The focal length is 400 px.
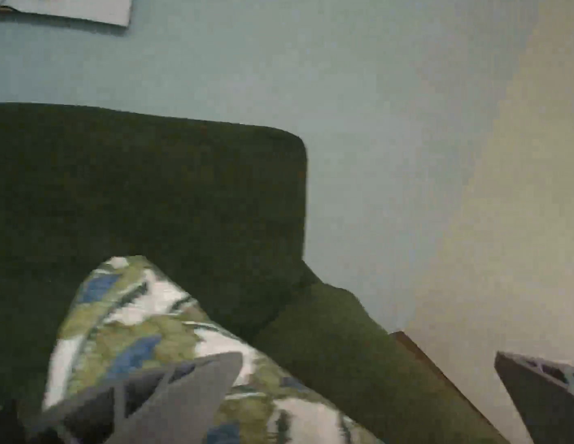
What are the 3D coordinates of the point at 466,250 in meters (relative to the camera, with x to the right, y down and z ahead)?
(0.700, 0.109, 1.461)

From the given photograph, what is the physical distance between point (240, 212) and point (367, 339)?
0.915ft

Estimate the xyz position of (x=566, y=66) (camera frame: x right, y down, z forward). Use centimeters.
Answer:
(87.4, -52.0, 109.8)

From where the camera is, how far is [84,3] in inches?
28.19

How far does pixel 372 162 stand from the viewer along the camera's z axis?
120.7 centimetres

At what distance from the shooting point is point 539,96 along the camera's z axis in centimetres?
118.6

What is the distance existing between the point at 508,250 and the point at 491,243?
74mm

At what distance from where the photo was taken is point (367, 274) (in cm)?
146.7

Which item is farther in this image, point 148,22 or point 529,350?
point 529,350

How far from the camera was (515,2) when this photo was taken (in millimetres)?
1117

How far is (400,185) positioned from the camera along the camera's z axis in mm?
1303

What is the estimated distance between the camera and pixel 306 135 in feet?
3.50

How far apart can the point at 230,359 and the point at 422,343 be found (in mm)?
1770

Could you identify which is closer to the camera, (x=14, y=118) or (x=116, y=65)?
(x=14, y=118)

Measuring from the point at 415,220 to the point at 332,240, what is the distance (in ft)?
1.20

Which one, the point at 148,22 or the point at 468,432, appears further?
the point at 148,22

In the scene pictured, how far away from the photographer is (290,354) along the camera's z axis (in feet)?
1.80

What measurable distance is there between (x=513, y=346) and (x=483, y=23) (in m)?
1.11

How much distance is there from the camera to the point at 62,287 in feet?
1.73

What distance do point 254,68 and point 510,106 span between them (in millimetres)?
931

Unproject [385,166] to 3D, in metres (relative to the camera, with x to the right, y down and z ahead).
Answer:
(0.308, -0.182, 1.240)

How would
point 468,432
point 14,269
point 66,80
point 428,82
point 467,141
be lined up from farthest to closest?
point 467,141 → point 428,82 → point 66,80 → point 14,269 → point 468,432

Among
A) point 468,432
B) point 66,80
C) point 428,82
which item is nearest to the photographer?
point 468,432
